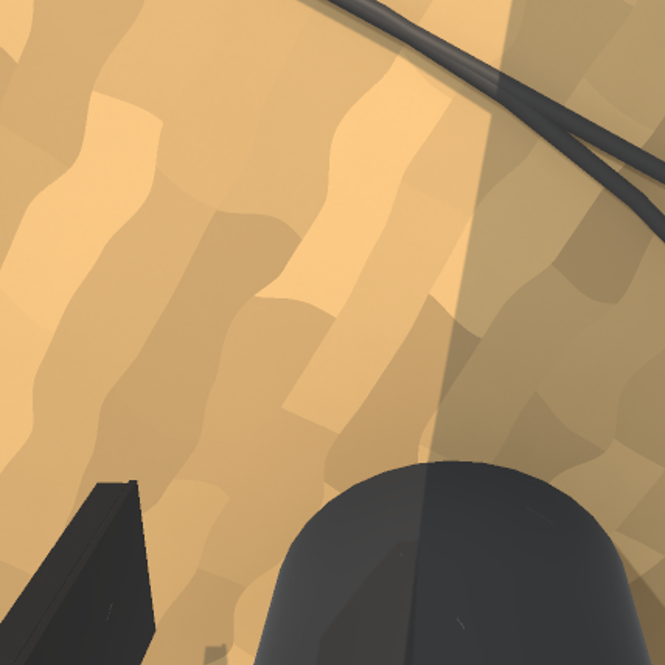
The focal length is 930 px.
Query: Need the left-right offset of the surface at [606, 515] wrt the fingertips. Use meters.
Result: Right: 0.027 m
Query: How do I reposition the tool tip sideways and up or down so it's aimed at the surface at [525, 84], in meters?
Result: Right: 0.005 m, up: 0.050 m
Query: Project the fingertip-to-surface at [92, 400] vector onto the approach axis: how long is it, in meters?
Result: 0.084 m
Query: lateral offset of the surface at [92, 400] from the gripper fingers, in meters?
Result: Left: 0.088 m
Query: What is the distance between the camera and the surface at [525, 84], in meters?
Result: 0.181 m
